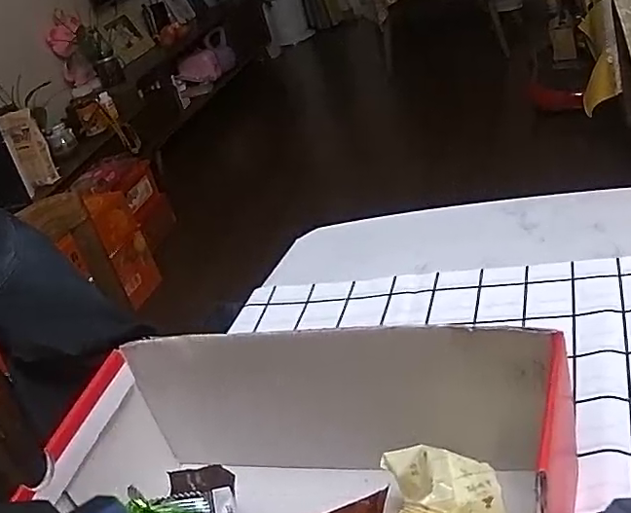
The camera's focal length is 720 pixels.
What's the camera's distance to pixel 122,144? About 2941 millimeters.
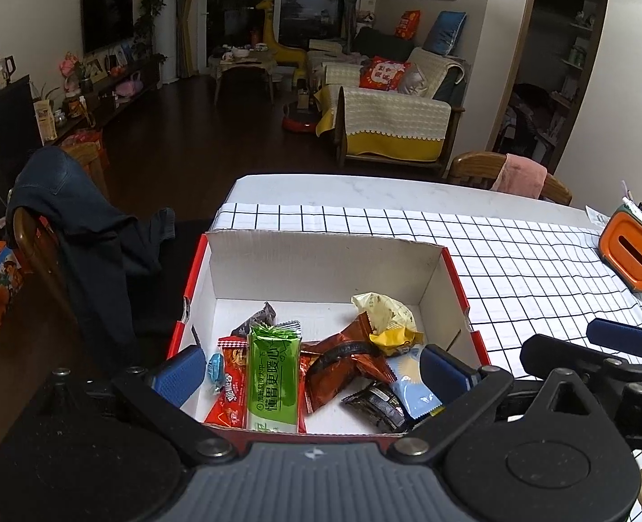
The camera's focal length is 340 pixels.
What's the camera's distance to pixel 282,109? About 2962 millimeters.
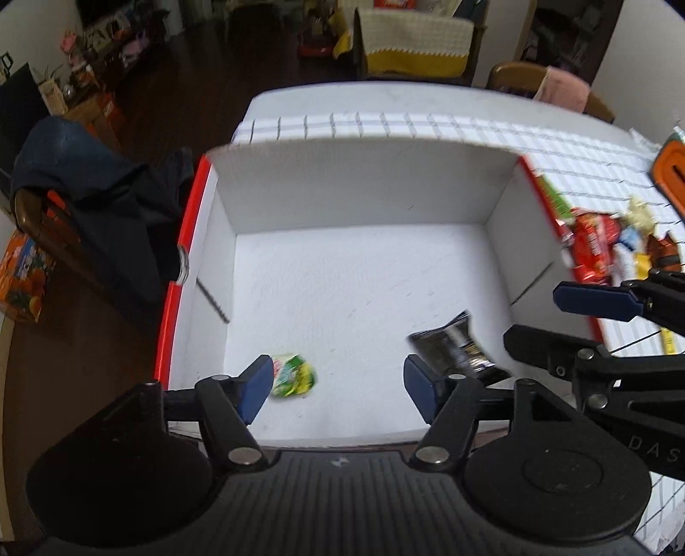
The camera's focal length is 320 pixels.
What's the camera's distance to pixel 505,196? About 279 millimeters.
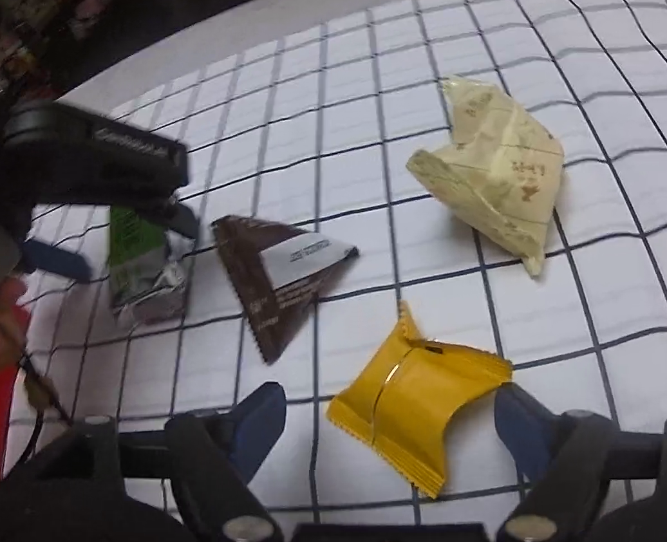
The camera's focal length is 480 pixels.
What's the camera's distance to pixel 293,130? About 294 millimeters.
